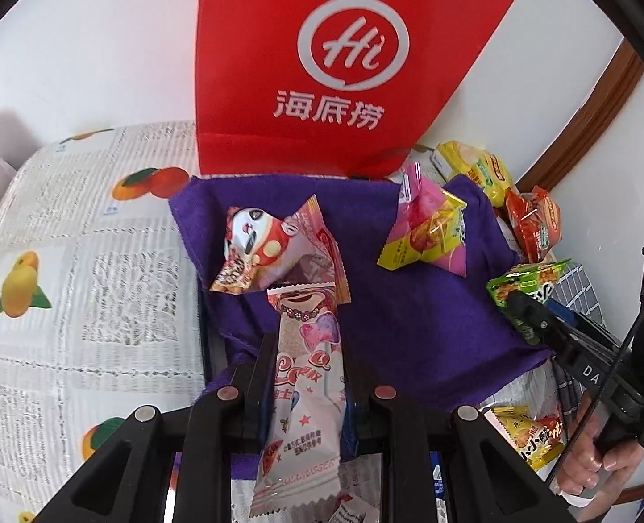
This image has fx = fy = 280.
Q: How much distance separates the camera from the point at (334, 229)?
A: 0.25 meters
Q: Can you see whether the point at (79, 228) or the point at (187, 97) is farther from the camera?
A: the point at (187, 97)
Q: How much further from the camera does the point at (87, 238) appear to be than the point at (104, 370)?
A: 0.04 meters
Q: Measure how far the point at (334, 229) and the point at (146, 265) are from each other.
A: 0.16 meters
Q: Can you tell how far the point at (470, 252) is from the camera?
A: 0.29 meters
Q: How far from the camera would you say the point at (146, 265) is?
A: 0.18 meters
